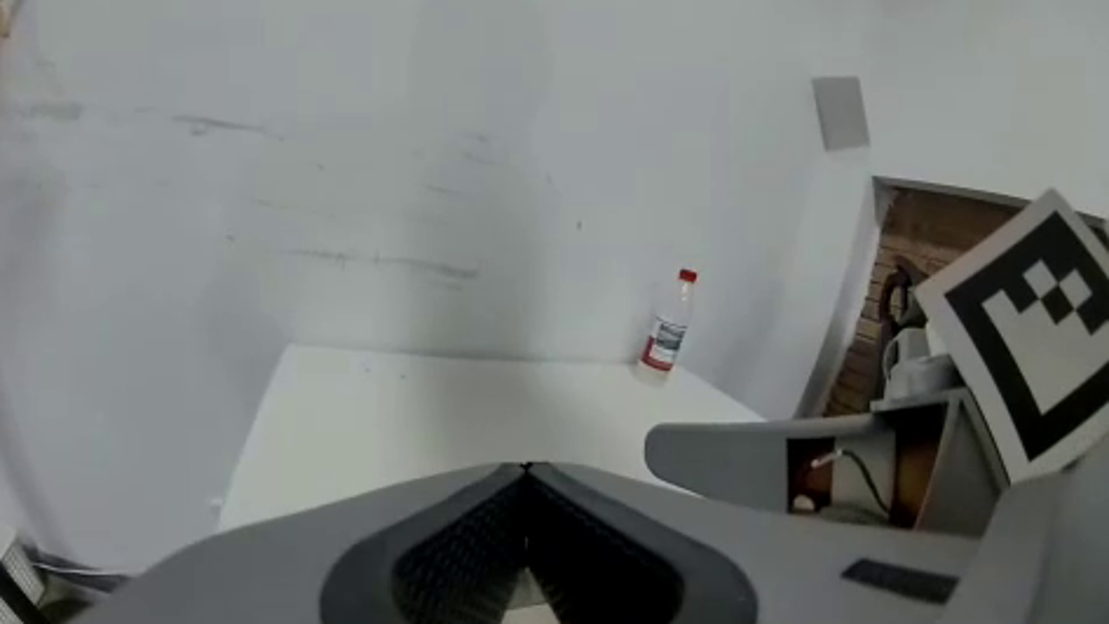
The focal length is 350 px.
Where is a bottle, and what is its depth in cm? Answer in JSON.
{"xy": [671, 313], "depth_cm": 63.0}
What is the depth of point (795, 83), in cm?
79.4
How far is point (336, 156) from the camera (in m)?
0.441
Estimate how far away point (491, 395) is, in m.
0.491
